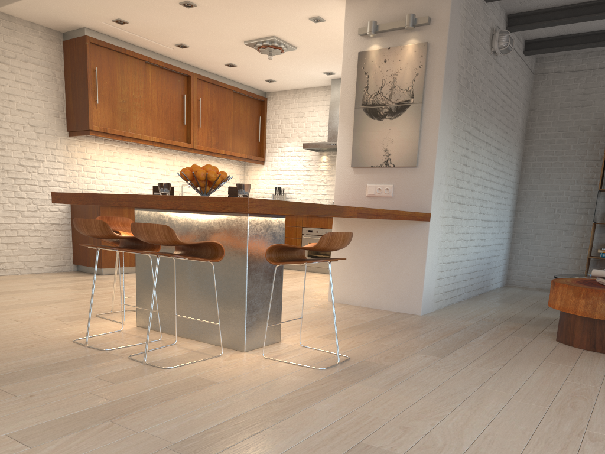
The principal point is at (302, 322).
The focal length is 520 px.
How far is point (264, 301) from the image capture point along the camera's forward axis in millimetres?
3269

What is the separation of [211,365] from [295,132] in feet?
21.0

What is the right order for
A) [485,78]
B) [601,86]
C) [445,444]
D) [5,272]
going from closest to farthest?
[445,444] < [485,78] < [5,272] < [601,86]

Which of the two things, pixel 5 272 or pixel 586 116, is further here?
pixel 586 116

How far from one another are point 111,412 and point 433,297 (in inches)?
138

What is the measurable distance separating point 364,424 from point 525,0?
508 cm

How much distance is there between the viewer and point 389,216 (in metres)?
3.84

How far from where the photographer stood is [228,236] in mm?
3124

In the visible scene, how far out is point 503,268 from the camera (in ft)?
23.4

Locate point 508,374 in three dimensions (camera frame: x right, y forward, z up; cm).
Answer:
(120, 299, -30)

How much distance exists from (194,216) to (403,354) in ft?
5.25

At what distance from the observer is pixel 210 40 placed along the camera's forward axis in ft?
19.9

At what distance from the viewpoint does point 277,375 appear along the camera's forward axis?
2772 mm

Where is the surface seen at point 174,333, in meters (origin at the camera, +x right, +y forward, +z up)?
(-0.87, 3.52, -0.07)

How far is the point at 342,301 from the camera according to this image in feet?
16.9

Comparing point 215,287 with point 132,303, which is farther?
point 132,303

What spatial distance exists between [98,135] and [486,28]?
4.42 m

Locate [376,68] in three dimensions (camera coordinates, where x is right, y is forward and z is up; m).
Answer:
(0.66, 4.59, 2.27)

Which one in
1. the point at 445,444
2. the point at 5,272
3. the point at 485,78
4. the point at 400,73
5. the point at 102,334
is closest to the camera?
the point at 445,444

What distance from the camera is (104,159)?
6.76 meters

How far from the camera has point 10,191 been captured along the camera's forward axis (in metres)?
5.85

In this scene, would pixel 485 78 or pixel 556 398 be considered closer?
pixel 556 398

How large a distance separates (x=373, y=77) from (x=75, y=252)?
4231 millimetres
